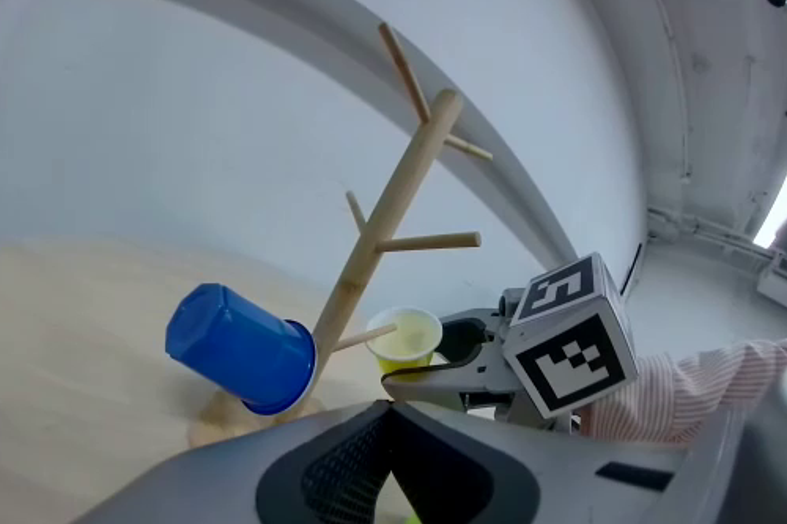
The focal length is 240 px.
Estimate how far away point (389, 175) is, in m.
0.75
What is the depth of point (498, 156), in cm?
81.5
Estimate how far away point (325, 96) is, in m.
0.58
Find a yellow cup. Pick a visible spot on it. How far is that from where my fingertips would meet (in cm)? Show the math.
Where the fingertips would meet: at (404, 387), depth ≈ 11.0 cm
Yellow cup: at (411, 339), depth ≈ 22.9 cm
Ahead = object depth − fingertip depth = 22.9 − 11.0 = 11.9 cm
Right of the fingertips ≈ 1.5 cm
Down from the fingertips ≈ 0.7 cm
Straight-line distance = √(ahead² + right² + down²) = √(11.9² + 1.5² + 0.7²) = 12.0 cm
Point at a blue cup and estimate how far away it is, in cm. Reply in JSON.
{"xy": [260, 356], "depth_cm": 12.2}
